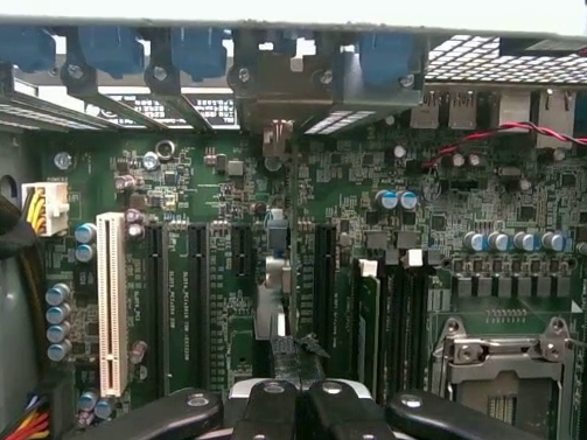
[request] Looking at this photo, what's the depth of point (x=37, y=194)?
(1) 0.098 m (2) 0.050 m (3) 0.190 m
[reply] (3) 0.190 m
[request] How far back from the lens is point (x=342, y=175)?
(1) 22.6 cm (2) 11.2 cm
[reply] (1) 22.6 cm
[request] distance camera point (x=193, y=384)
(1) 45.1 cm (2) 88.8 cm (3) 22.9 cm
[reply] (3) 22.9 cm
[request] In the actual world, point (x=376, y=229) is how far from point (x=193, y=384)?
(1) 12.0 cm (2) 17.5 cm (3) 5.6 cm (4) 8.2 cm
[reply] (1) 12.0 cm
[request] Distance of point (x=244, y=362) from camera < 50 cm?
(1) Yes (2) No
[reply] (1) Yes
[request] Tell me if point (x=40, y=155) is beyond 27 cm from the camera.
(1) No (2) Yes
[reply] (1) No
